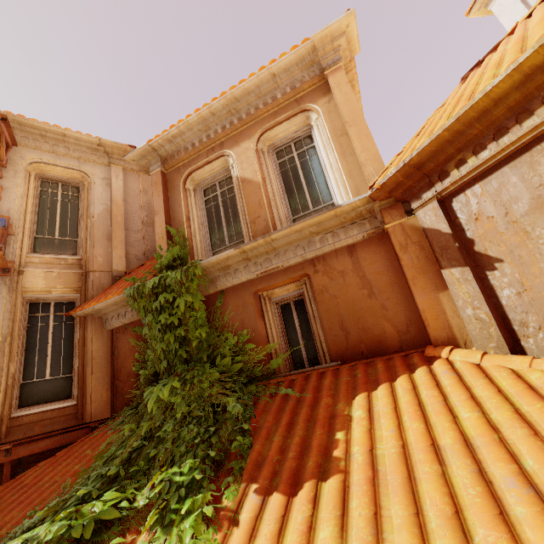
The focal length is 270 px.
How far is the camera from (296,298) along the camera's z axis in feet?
18.9

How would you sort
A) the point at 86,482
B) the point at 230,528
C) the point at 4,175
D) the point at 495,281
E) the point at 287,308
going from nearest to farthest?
the point at 230,528 → the point at 495,281 → the point at 86,482 → the point at 287,308 → the point at 4,175

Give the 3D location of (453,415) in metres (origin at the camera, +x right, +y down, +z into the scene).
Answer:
(1.86, 1.47, 2.79)

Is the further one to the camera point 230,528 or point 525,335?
point 525,335

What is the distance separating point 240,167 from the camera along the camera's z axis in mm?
6570

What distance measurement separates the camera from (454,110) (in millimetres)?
3602

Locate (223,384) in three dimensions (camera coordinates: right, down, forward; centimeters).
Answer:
(-88, 202, 488)

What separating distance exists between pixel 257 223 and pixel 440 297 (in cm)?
374

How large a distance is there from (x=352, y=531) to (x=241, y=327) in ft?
12.9

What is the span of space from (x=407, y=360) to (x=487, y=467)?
1979 mm

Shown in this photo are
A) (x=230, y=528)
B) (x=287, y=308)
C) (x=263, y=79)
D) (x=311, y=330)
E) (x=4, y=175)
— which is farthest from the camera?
(x=4, y=175)

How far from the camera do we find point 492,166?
3.49 meters

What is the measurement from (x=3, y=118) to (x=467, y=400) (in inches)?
409

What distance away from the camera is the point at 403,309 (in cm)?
452

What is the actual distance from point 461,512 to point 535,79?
160 inches

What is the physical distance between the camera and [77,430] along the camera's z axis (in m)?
6.11

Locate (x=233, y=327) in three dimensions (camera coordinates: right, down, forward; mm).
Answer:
(-823, 1185, 5789)

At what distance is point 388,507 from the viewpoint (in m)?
2.16

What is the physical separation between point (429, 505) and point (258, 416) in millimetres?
2485

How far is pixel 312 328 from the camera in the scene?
535 cm

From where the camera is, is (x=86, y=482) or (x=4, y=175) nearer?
(x=86, y=482)

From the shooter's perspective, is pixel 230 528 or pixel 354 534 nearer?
pixel 354 534

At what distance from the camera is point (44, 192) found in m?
8.16
